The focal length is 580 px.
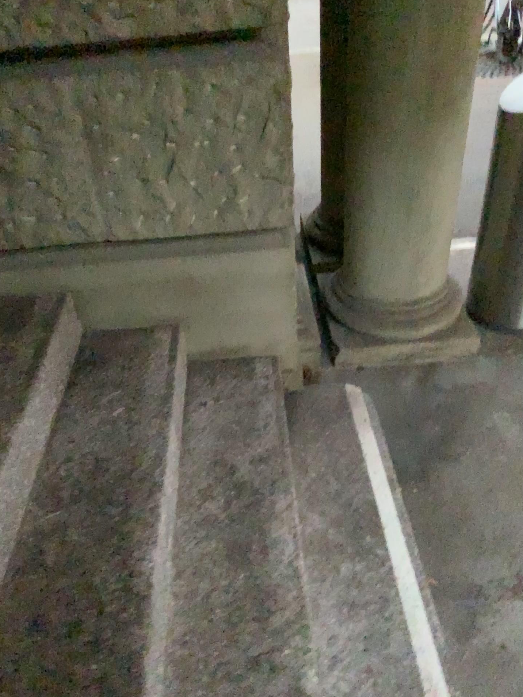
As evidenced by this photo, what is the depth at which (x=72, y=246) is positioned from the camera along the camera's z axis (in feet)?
5.52

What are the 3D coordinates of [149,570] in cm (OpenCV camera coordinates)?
(-23, 45, 119)

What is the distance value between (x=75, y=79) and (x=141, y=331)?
0.75 meters

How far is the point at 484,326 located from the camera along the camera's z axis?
243cm

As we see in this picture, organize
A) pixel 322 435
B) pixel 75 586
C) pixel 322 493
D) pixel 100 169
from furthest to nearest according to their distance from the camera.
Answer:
pixel 322 435 > pixel 322 493 > pixel 100 169 > pixel 75 586

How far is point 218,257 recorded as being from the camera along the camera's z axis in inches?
68.3

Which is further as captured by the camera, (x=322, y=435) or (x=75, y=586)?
(x=322, y=435)

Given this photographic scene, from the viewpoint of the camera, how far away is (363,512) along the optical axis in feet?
5.37

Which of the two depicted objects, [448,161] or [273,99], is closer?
[273,99]

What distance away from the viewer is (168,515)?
1352 mm

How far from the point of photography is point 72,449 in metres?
1.46

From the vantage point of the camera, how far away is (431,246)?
7.13 feet

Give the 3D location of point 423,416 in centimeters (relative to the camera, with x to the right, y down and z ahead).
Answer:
(58, 24, 209)

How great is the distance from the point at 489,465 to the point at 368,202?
1.00 m

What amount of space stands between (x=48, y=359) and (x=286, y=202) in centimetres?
79

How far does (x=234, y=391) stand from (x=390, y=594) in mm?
727

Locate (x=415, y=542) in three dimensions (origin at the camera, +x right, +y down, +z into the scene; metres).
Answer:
(0.45, 0.56, 1.69)

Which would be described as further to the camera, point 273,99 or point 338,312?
point 338,312

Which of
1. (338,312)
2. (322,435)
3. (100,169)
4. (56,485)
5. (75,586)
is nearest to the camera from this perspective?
(75,586)

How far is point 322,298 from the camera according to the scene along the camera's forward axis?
95.9 inches

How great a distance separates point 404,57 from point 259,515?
139 centimetres

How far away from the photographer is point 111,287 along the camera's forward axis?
1.76 metres

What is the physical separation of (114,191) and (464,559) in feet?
4.65
